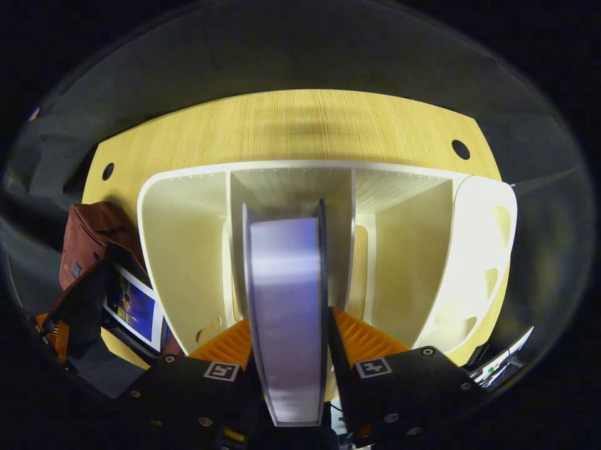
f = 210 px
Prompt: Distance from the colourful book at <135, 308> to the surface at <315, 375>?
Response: 36.9 centimeters

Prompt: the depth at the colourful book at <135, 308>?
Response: 25.8 centimeters

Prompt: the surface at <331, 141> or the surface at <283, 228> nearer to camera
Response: the surface at <283, 228>

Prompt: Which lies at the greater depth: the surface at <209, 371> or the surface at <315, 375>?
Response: the surface at <315, 375>

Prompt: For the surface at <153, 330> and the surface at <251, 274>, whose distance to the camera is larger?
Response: the surface at <153, 330>

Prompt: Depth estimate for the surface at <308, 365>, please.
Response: 8.5 centimeters

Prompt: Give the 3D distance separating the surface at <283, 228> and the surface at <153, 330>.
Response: 36.8 centimeters

